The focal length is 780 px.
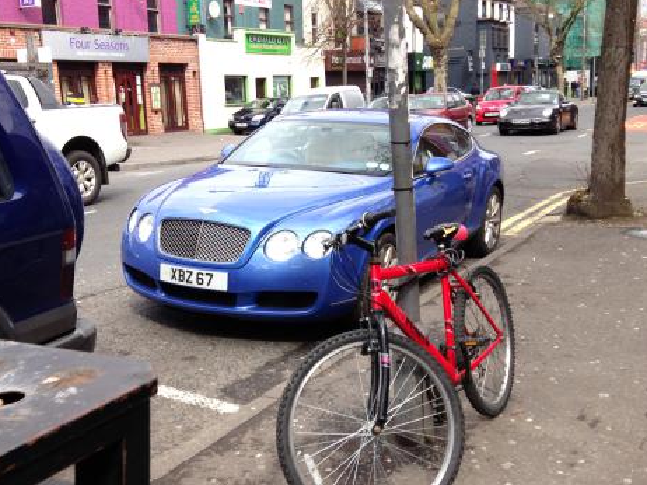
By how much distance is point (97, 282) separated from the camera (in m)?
6.95

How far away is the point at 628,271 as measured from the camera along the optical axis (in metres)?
7.08

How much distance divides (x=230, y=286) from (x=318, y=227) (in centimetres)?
68

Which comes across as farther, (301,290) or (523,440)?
(301,290)

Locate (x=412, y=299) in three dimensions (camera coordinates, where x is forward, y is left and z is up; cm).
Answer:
(359, -40, -26)

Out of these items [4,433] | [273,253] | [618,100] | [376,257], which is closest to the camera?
[4,433]

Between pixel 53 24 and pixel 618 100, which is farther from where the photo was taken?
pixel 53 24

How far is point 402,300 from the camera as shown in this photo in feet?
11.8

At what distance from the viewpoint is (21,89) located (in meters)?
11.0

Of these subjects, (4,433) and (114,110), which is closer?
(4,433)

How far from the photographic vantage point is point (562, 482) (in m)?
3.33

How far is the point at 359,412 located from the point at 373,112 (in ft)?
14.5

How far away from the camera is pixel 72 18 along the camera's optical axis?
27358mm

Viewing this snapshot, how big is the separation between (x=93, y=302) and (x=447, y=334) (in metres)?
3.71

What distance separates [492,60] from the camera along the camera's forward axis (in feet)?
222

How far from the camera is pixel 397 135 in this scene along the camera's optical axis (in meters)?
3.61

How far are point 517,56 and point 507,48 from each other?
4.45 m

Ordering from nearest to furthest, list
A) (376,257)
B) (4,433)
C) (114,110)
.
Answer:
1. (4,433)
2. (376,257)
3. (114,110)

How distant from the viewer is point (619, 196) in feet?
31.5

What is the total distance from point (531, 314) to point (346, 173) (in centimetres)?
175

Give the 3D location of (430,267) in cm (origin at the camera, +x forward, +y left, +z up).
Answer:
(345, -47, -11)

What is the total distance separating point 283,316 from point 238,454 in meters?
1.55

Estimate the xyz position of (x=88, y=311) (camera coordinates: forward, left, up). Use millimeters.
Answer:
(6040, 1836, -542)
